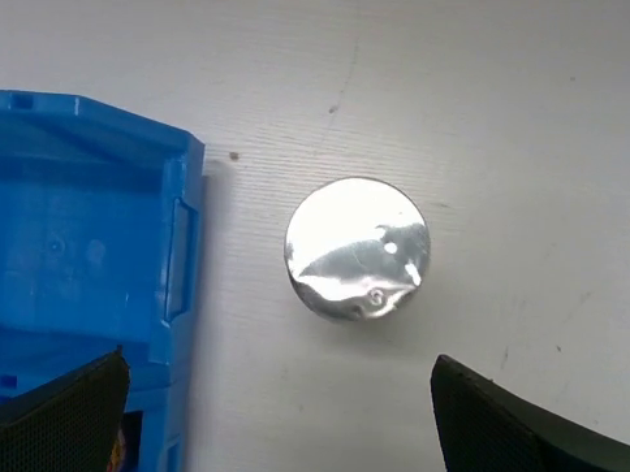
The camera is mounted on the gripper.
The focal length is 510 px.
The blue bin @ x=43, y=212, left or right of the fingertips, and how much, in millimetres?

Maybe 180 mm to the left.

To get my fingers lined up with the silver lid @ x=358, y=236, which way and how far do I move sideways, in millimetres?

I'd say 29 mm to the right.

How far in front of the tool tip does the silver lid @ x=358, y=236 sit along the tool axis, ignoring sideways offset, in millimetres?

Close to 65 mm.

